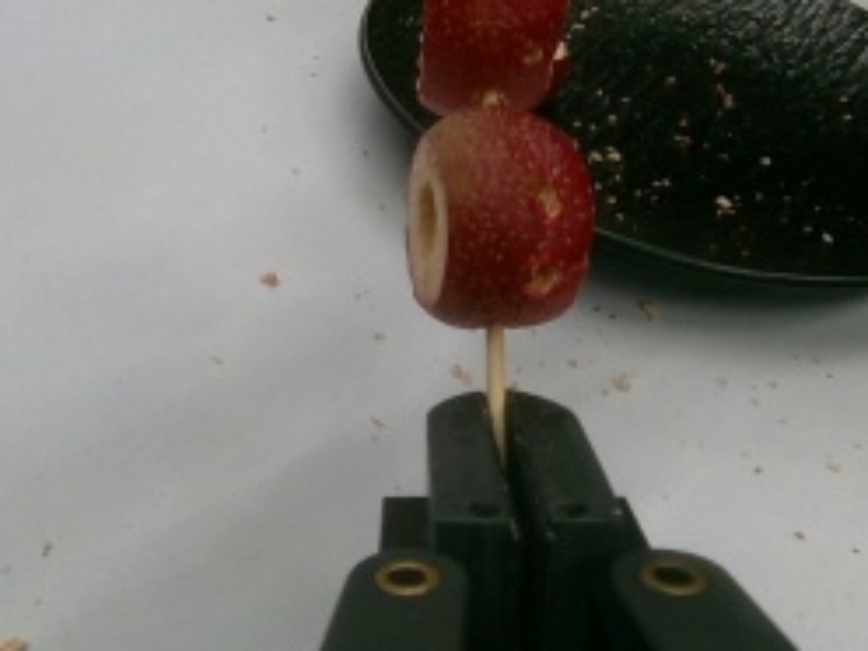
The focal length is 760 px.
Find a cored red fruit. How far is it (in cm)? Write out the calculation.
Position in the image: (502, 215)
Opposite edges: (500, 110), (500, 323)
Size in pixels = 323 - 110 = 213 px
Physical size ≈ 2.3 cm
Distance = focal length × physical size / size in pixels = 760 × 2.3 / 213 = 8.2 cm
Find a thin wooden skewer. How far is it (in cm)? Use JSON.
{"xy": [495, 404], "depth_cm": 9.8}
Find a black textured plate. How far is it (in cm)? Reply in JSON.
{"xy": [806, 159], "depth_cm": 24.0}
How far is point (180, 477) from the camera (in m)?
0.152
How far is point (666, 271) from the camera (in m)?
0.210
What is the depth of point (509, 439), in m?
0.094
